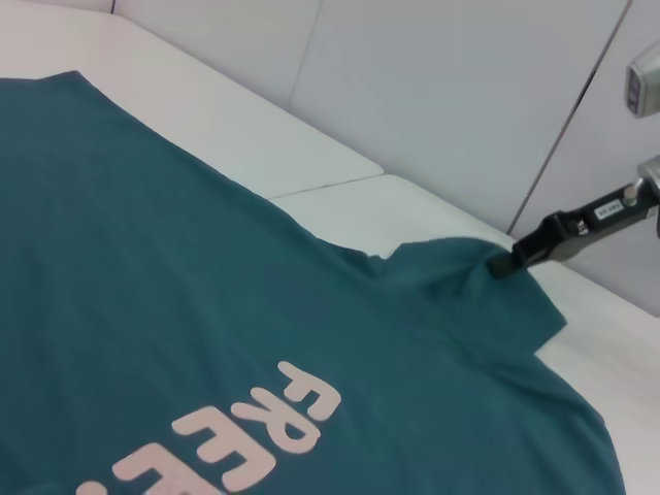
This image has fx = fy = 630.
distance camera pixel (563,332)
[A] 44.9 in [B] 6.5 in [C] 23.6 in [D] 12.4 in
[C] 23.6 in
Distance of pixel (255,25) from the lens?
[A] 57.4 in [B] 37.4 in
[B] 37.4 in
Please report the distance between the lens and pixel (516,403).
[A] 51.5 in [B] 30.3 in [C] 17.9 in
[C] 17.9 in
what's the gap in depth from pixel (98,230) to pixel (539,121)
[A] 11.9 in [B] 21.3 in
[A] 11.9 in
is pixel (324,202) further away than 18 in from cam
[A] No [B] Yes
[B] Yes
